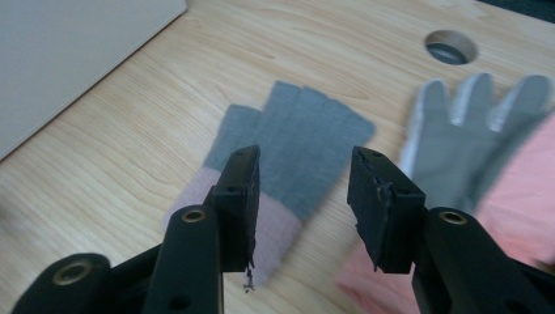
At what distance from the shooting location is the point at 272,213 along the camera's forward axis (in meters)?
0.187

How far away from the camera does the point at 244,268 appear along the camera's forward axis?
7.8cm

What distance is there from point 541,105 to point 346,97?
140mm

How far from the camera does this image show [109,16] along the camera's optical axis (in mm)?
243

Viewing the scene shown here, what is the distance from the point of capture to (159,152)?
0.230 meters

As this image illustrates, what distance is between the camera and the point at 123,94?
25.9 centimetres

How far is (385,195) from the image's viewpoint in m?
0.075

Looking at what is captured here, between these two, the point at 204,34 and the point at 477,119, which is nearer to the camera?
the point at 477,119

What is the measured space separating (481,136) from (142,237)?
9.56 inches

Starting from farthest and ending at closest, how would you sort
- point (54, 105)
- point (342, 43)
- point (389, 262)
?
point (342, 43)
point (54, 105)
point (389, 262)

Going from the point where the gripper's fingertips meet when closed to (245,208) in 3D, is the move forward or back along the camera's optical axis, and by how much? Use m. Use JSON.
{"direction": "back", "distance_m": 0.038}

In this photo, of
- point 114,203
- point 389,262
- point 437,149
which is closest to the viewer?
point 389,262

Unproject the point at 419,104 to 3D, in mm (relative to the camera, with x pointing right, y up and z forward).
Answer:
(111, 41, 221)

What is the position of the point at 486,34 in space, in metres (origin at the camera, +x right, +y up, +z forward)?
(0.211, 0.123, 0.284)

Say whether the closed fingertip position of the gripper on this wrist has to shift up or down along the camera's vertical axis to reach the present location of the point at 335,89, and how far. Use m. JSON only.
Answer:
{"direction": "up", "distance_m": 0.067}

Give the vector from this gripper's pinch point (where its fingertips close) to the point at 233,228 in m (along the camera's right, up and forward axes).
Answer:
(-0.020, -0.012, -0.037)

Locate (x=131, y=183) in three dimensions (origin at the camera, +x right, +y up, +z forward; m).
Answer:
(-0.111, -0.021, 0.217)

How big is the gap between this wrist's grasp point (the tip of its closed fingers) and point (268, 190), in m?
0.087

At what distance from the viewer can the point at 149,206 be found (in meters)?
0.209

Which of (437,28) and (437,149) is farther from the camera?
(437,28)

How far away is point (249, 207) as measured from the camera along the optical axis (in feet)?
0.261

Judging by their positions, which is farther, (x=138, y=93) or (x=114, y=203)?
(x=138, y=93)

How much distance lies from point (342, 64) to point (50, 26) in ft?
0.783

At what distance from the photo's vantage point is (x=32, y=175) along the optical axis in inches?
8.75

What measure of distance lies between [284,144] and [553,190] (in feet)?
0.529

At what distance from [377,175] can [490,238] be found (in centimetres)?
3.0

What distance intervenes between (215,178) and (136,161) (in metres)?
0.072
